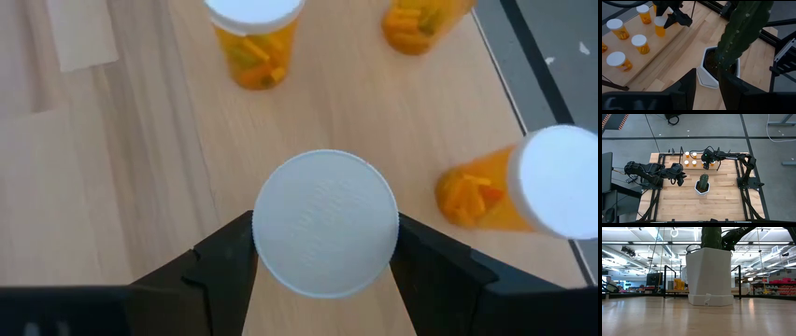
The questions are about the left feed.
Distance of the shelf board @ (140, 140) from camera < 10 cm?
no

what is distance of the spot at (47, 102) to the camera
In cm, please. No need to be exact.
22 cm from the camera.

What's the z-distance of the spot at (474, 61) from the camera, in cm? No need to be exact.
20 cm, roughly.

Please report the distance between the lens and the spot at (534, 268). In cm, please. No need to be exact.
18 cm.

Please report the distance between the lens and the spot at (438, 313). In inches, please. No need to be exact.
I'd estimate 3 in.

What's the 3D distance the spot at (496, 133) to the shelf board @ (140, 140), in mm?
Somewhere around 243 mm.

